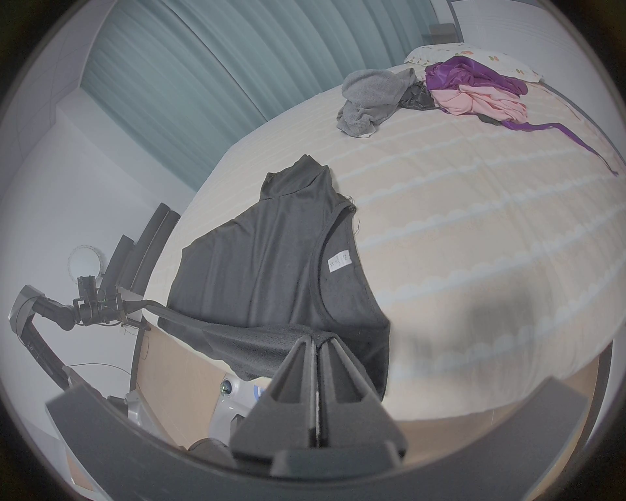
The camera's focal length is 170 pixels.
Question: From where this photo was taken, how far away is the surface at (194, 373) (inches)? Round it.
Answer: 32 inches

Question: 4 inches: is the surface at (341, 326) farther than that from the camera?
Answer: Yep

Question: camera to the surface at (198, 270) distance pls
Use inches. Round it.
Answer: 16 inches

Question: Please identify which of the surface at (225, 232) and the surface at (361, 129) is nearest the camera.
Answer: The surface at (361, 129)

Question: What distance separates the surface at (225, 232) from the surface at (286, 240) (inches)? Round it.
Answer: 9 inches

Question: What is the distance between the camera and the surface at (286, 240) (inches)? Round it.
Answer: 11 inches

Question: Could you estimate how far the surface at (266, 235) is from the camera (inches)? Round it.
Answer: 13 inches

Question: What's the straight distance from the surface at (194, 373) over to the surface at (266, 235) (inches)? Round it.
Answer: 47 inches

